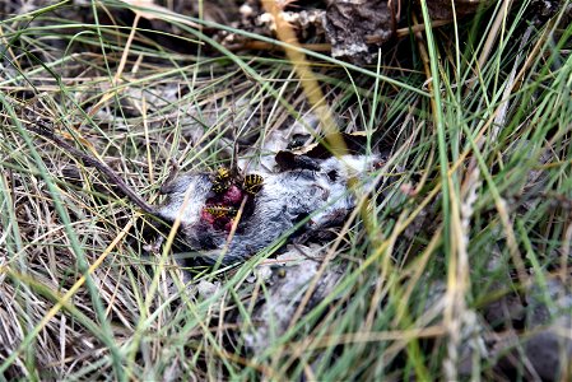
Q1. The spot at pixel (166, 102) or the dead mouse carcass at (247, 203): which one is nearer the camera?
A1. the dead mouse carcass at (247, 203)

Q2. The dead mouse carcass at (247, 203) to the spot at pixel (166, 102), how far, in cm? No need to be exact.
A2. 9 cm

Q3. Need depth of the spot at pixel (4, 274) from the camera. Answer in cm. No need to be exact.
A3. 37 cm

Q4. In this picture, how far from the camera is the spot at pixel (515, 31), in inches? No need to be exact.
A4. 17 in

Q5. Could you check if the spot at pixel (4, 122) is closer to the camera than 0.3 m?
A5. no

